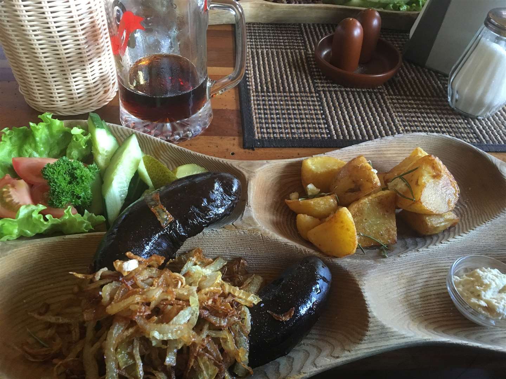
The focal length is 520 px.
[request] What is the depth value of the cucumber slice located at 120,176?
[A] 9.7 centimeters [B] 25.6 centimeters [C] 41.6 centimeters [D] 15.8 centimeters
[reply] [C]
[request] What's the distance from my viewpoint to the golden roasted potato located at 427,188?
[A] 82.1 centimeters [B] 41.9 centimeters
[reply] [B]
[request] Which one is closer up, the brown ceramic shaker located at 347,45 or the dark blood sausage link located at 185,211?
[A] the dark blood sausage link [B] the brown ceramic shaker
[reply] [A]
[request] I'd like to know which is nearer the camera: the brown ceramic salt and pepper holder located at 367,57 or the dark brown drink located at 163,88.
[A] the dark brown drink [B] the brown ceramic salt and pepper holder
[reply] [A]
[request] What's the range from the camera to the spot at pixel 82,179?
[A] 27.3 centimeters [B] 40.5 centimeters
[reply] [B]
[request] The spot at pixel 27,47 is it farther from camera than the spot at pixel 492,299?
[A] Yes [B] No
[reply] [A]
